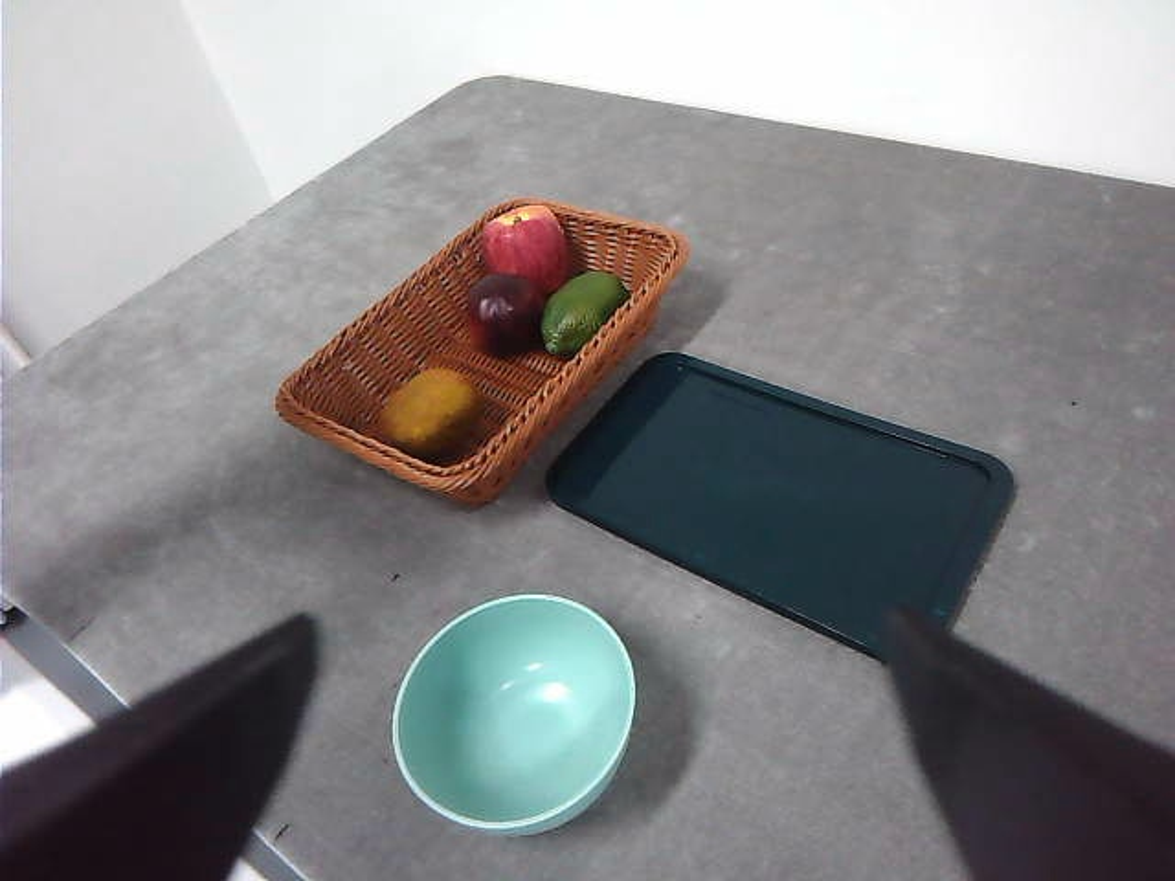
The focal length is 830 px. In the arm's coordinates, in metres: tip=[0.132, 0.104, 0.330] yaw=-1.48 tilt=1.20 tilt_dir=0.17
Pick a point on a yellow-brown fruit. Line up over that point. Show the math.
Yellow-brown fruit: at (432, 410)
Spot straight below the gripper: below the image
Offset right in the image ≈ -0.158 m
Offset up in the image ≈ 0.345 m
Image right, in the arm's axes = (cos(yaw), sin(yaw)) = (cos(-1.48), sin(-1.48)) = (0.091, -0.996)
Image up, in the arm's axes = (-sin(yaw), cos(yaw)) = (0.996, 0.091)
Move = offset right * image right + offset up * image up = -0.158 * (0.091, -0.996) + 0.345 * (0.996, 0.091) = (0.329, 0.189) m
Goal = tip + move = (0.132, 0.104) + (0.329, 0.189) = (0.461, 0.293) m
Length of the move = sqrt(0.329^2 + 0.189^2) = 0.379 m
Lined up already (within 0.02 m)? 0.379 >= 0.02, so no
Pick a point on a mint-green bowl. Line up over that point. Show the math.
Mint-green bowl: at (516, 713)
Spot straight below the gripper: below the image
Offset right in the image ≈ -0.103 m
Offset up in the image ≈ 0.159 m
Image right, in the arm's axes = (cos(yaw), sin(yaw)) = (cos(-1.48), sin(-1.48)) = (0.091, -0.996)
Image up, in the arm's axes = (-sin(yaw), cos(yaw)) = (0.996, 0.091)
Move = offset right * image right + offset up * image up = -0.103 * (0.091, -0.996) + 0.159 * (0.996, 0.091) = (0.149, 0.117) m
Goal = tip + move = (0.132, 0.104) + (0.149, 0.117) = (0.281, 0.221) m
Length of the move = sqrt(0.149^2 + 0.117^2) = 0.189 m
Lined up already (within 0.02 m)? 0.189 >= 0.02, so no
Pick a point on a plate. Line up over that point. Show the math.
Plate: at (781, 494)
Spot straight below the gripper: below the image
Offset right in the image ≈ 0.061 m
Offset up in the image ≈ 0.294 m
Image right, in the arm's axes = (cos(yaw), sin(yaw)) = (cos(-1.48), sin(-1.48)) = (0.091, -0.996)
Image up, in the arm's axes = (-sin(yaw), cos(yaw)) = (0.996, 0.091)
Move = offset right * image right + offset up * image up = 0.061 * (0.091, -0.996) + 0.294 * (0.996, 0.091) = (0.298, -0.034) m
Goal = tip + move = (0.132, 0.104) + (0.298, -0.034) = (0.430, 0.070) m
Length of the move = sqrt(0.298^2 + (-0.034)^2) = 0.300 m
Lined up already (within 0.02 m)? 0.300 >= 0.02, so no
